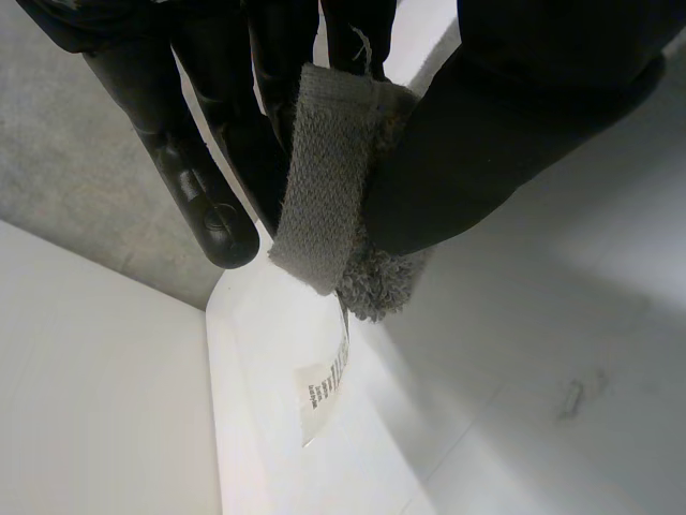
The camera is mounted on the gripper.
Prompt: Find the depth of the spot at pixel (39, 136). A rough figure will do. Tell me briefly.
Response: Around 53 cm.

Prompt: What is the distance between the camera and the spot at pixel (373, 382)? A rough figure will do. Answer in a sentence.
Response: It's about 22 cm away.

Prompt: How distant is the spot at pixel (373, 382) from the spot at pixel (41, 240)? A rough figure will do. Tell me briefly.
Response: Just about 55 cm.

